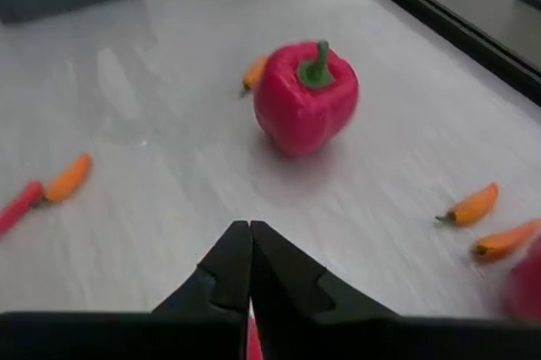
What does the bell pepper measure across, in centimeters?
=> about 8.2 centimeters
